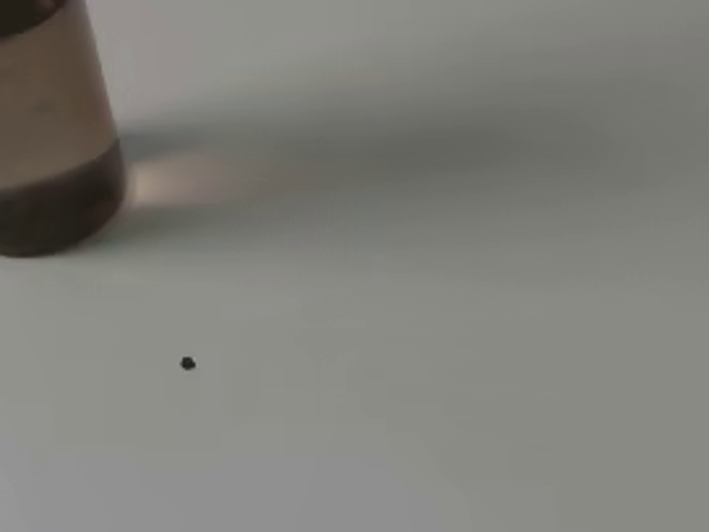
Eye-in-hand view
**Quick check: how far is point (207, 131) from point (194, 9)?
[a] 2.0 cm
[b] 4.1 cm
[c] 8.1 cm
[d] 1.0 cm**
c

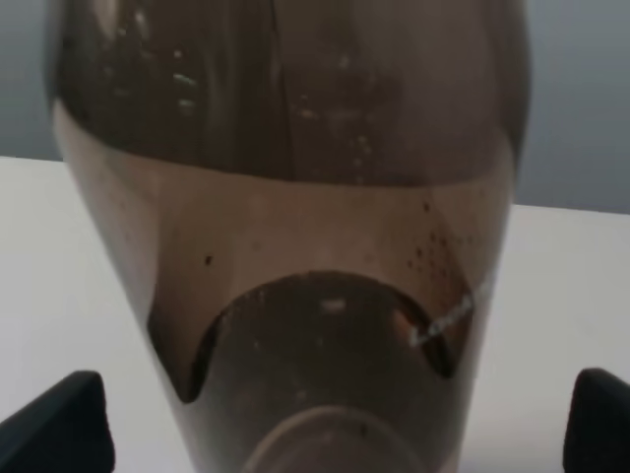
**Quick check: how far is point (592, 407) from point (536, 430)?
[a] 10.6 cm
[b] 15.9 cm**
b

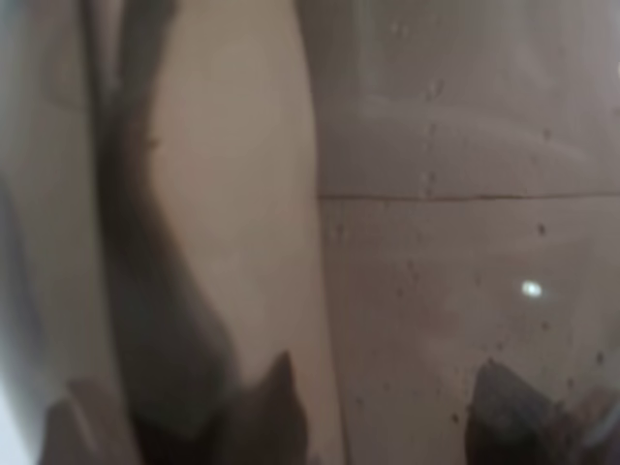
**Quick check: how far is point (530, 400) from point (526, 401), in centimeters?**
0.1 cm

